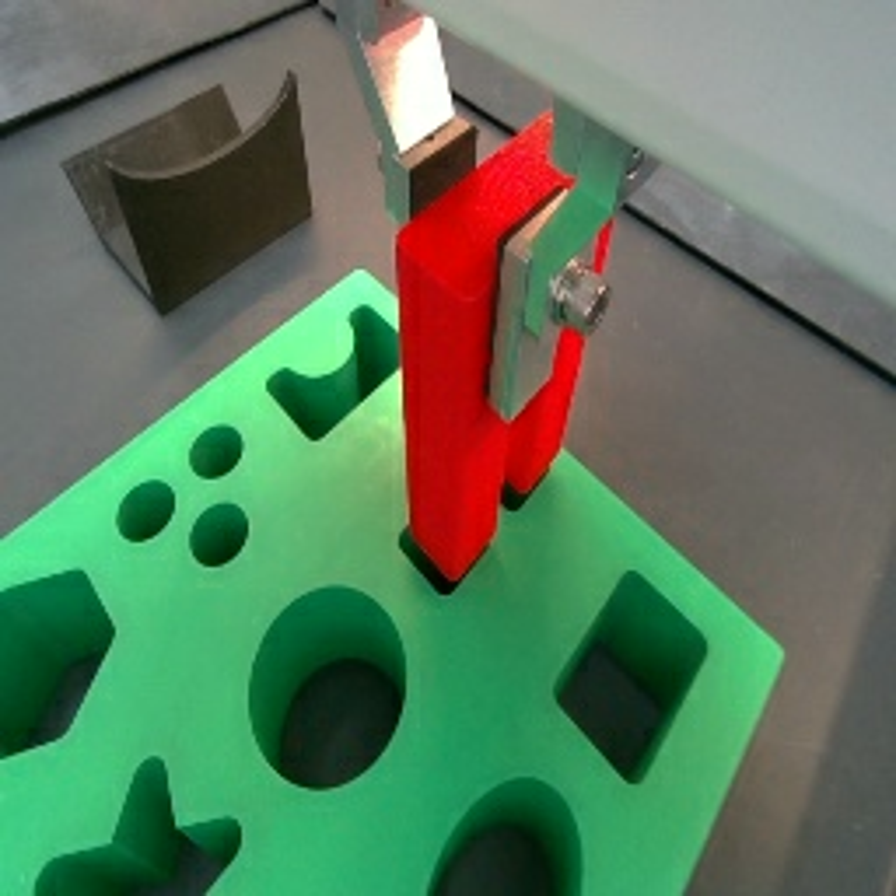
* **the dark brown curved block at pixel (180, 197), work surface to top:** 6.7 centimeters.
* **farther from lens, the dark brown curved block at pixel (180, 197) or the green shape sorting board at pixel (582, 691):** The dark brown curved block.
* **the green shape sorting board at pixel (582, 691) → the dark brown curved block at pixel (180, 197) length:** 29.6 centimeters.
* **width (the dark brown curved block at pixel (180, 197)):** 14.3 centimeters.
